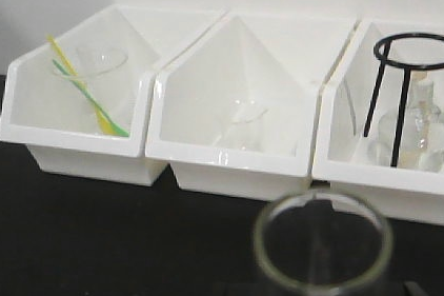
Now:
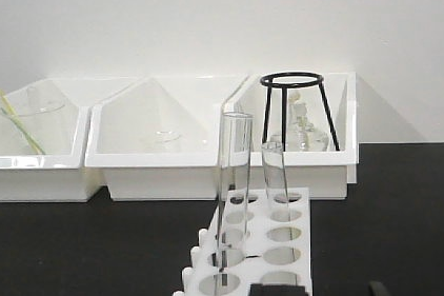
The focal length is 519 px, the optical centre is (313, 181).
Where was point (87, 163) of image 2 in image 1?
[149, 153]
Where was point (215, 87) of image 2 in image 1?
[313, 33]
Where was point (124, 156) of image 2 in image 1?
[192, 148]
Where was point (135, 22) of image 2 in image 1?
out of view
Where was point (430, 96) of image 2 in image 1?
out of view
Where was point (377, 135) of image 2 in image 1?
out of view
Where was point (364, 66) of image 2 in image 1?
out of view
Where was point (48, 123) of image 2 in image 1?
[109, 81]
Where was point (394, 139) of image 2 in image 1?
out of view
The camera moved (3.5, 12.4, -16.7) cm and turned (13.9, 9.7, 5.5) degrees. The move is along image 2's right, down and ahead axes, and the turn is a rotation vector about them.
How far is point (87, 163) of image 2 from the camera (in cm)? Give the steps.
In image 1: (149, 153)
Lens distortion: small
Corrected for the turn = (149, 153) rotated by (-13.9, -9.7, -5.5) degrees = (45, 305)
Parallax in y = 305 − 163 = 142 px
Pixels from centre = 305 − 181 = 124 px
Depth = (focal length × move down − pixels from centre × move ahead) ÷ parallax = (519 × 12.4 − 124 × (-16.7)) ÷ 142 = (6435.6 − (-2070.8)) ÷ 142 = 8506.4 ÷ 142 = 59.9 cm
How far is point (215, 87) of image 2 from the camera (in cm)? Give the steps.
In image 1: (313, 33)
Lens distortion: small
Corrected for the turn = (313, 33) rotated by (-13.9, -9.7, -5.5) degrees = (218, 166)
Parallax in y = 166 − 87 = 79 px
Pixels from centre = 166 − 181 = -15 px
Depth = (focal length × move down − pixels from centre × move ahead) ÷ parallax = (519 × 12.4 − (-15) × (-16.7)) ÷ 79 = (6435.6 − 250.5) ÷ 79 = 6185.1 ÷ 79 = 78.3 cm
